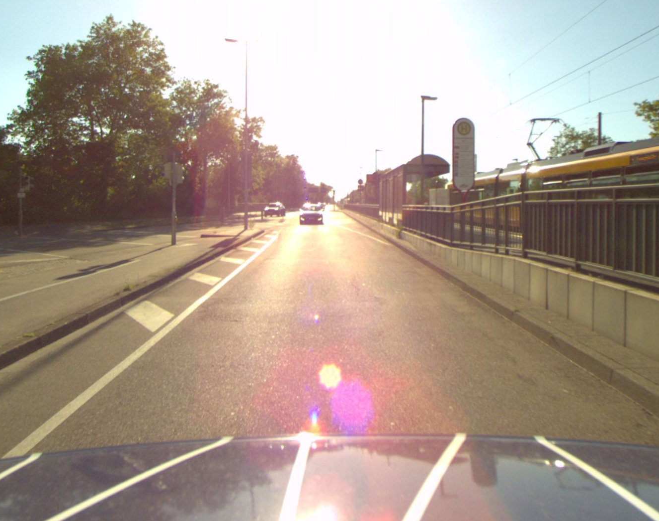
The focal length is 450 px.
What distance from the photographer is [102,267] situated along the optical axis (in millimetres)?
11666

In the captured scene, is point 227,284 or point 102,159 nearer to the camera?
point 227,284

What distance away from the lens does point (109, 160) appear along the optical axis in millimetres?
33945

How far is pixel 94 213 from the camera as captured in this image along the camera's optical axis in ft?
121

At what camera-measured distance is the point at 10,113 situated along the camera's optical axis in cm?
3275

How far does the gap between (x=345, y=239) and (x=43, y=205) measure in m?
25.1

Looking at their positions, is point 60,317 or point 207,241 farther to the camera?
point 207,241

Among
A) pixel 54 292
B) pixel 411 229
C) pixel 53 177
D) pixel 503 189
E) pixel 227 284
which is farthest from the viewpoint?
pixel 53 177

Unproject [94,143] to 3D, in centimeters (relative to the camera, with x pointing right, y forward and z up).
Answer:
(-1890, 3438, 934)

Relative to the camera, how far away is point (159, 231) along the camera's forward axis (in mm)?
26732

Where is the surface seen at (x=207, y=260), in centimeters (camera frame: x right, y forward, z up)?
(-340, 1241, 3)

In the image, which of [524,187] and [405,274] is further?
[524,187]

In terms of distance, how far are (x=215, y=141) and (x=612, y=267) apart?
138 feet

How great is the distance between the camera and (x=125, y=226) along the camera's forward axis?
2948 centimetres

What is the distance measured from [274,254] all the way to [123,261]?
4.58 metres

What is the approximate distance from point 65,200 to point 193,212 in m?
16.0

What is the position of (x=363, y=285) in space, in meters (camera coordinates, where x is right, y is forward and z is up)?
(0.63, 9.06, -0.47)

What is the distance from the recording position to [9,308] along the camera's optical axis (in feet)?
22.6

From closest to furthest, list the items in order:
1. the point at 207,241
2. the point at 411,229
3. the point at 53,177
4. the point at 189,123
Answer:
the point at 411,229 → the point at 207,241 → the point at 53,177 → the point at 189,123

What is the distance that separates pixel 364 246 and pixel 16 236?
18378 mm

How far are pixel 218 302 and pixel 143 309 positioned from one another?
1.21 meters

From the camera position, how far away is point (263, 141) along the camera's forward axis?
57.5 metres

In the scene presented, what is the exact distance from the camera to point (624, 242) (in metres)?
4.44
